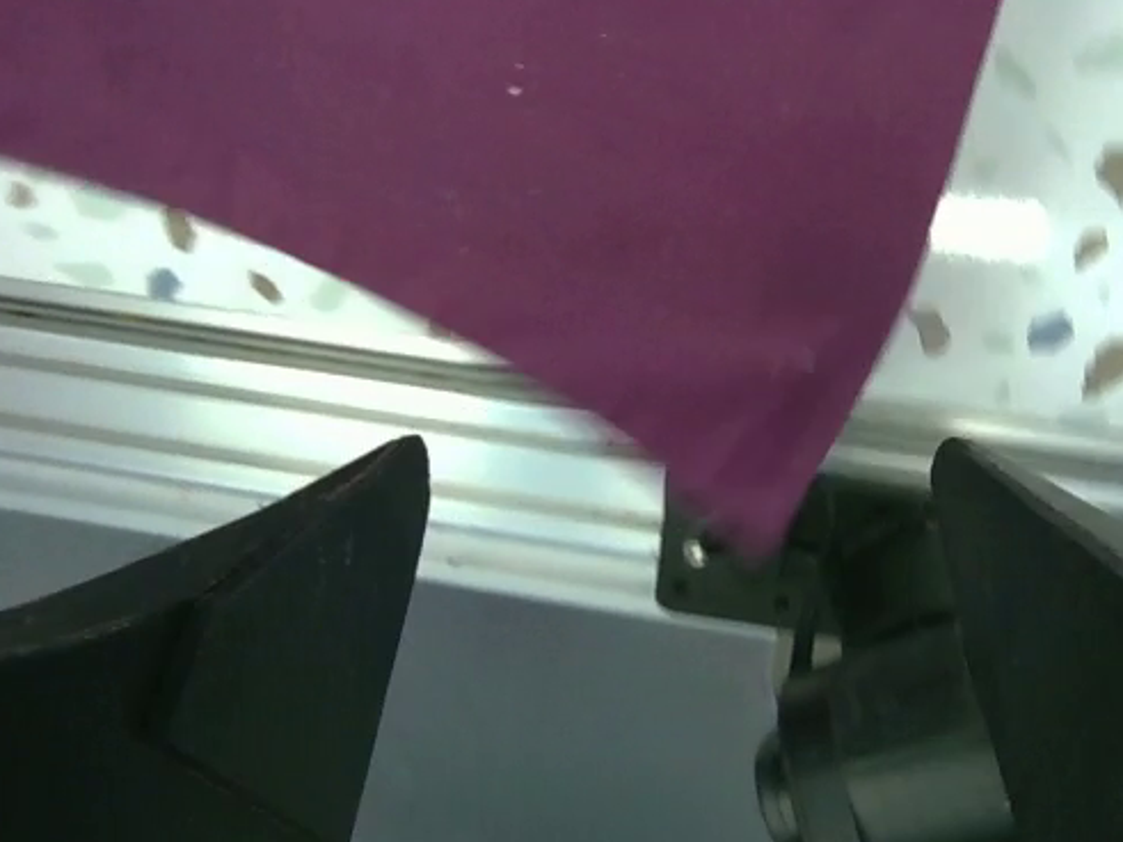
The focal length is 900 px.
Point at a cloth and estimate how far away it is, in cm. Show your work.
Pixel: (595, 72)
Endpoints: (51, 169), (945, 169)
Size in the image = 945 - 51 = 894 px
Actual size ≈ 31.9 cm
Distance = focal length · actual size / size in the image = 900 · 31.9 / 894 = 32.1 cm
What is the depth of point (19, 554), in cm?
40.3
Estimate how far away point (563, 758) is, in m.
0.406
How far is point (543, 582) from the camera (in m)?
0.370
